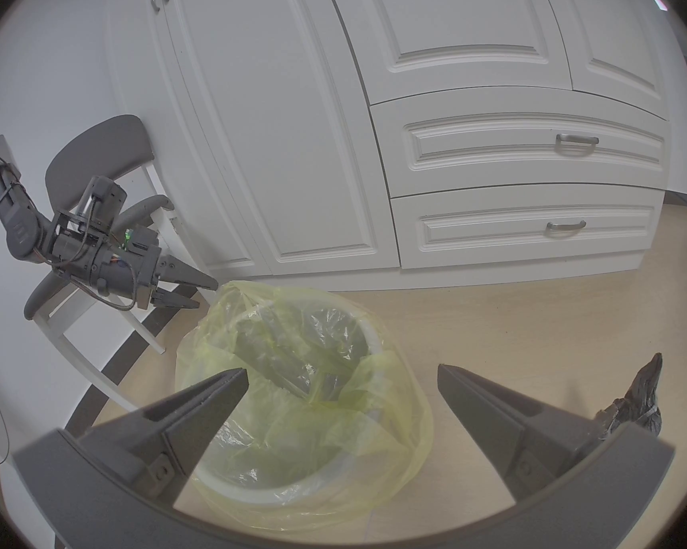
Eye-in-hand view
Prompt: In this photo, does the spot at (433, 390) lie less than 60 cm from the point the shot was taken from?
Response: Yes.

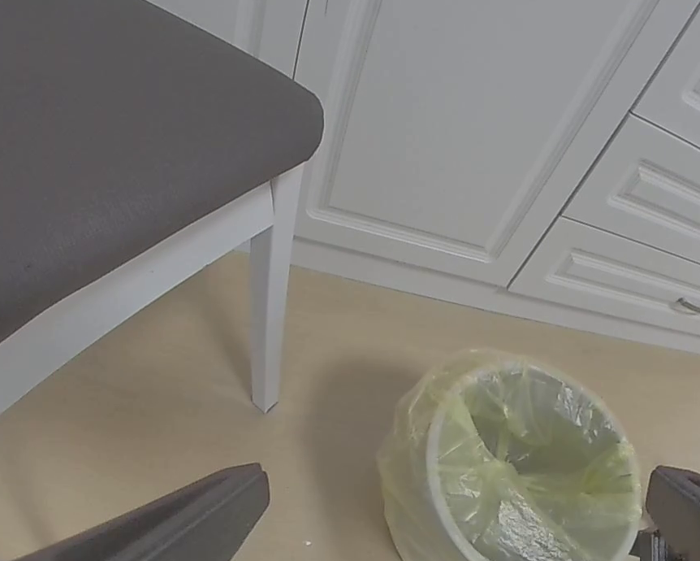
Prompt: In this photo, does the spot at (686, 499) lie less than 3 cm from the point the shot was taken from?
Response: No.

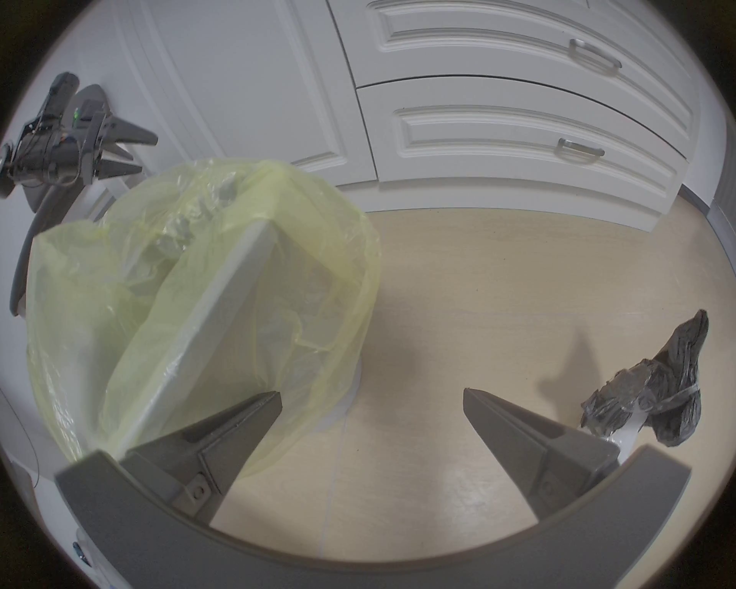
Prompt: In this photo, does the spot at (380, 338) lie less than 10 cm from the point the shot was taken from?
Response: No.

